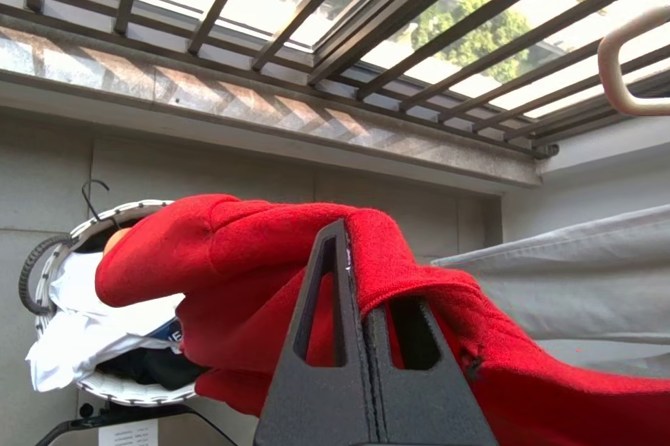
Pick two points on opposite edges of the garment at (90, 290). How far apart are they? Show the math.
True span: about 18.5 cm
Edges: (78, 253), (113, 357)
Span in the image = sqrt((113 - 78)^2 + (357 - 253)^2) = 110 px
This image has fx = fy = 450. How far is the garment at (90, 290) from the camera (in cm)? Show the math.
Depth = focal length * true span / span in the image = 450 * 18.5 / 110 = 75.7 cm
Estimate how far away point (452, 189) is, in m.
1.702
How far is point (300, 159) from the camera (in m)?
1.329
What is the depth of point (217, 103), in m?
0.958
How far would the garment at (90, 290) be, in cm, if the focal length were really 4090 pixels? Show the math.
Depth = focal length * true span / span in the image = 4090 * 18.5 / 110 = 687.9 cm
